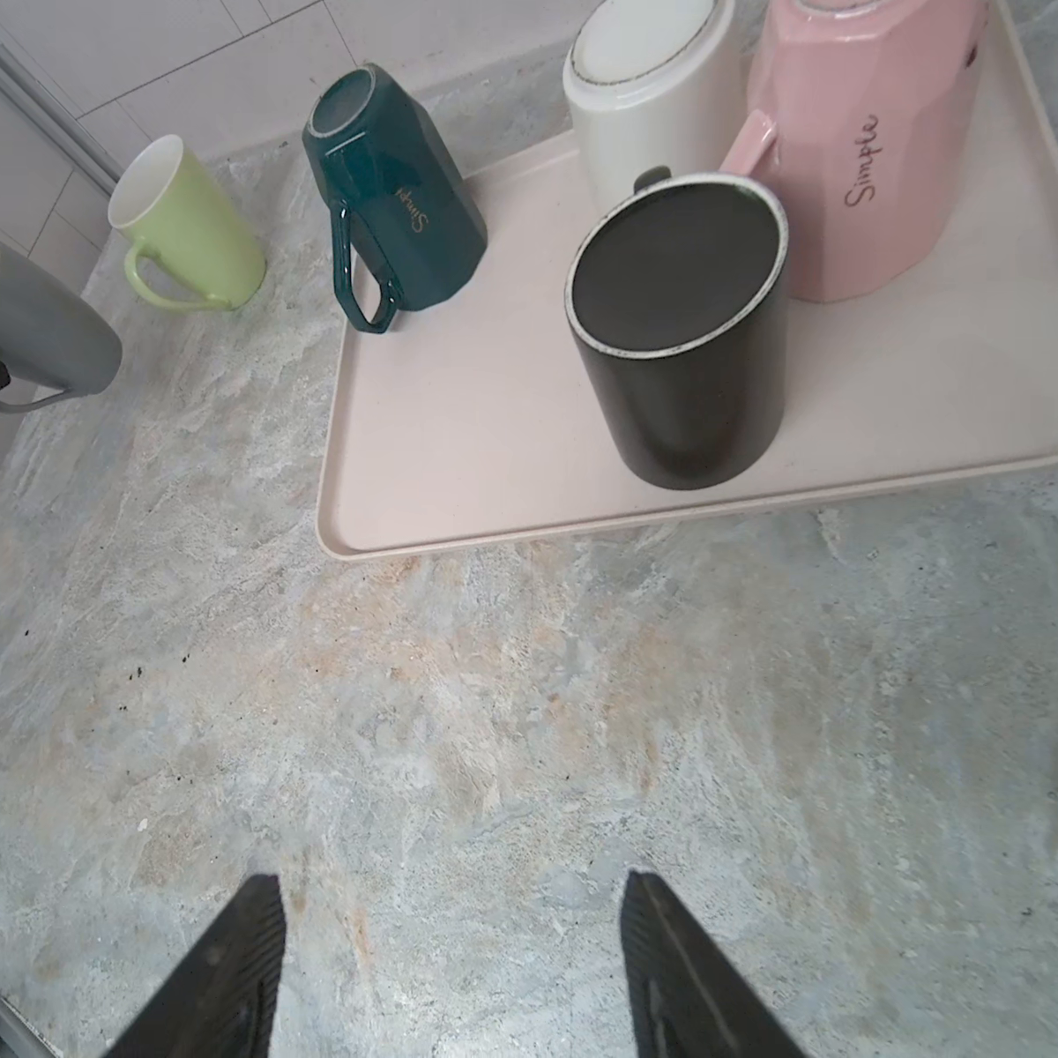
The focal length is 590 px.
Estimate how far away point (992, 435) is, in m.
0.25
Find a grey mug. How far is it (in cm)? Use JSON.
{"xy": [11, 314], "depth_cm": 41.2}
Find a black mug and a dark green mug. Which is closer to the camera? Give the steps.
Black mug: pixel (675, 280), depth ≈ 22.6 cm
Dark green mug: pixel (387, 178), depth ≈ 35.1 cm
Depths: 22.6 < 35.1
Closer: black mug
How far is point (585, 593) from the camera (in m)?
0.31
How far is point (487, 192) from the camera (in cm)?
45.0
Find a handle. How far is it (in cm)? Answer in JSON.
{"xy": [376, 324], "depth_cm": 42.5}
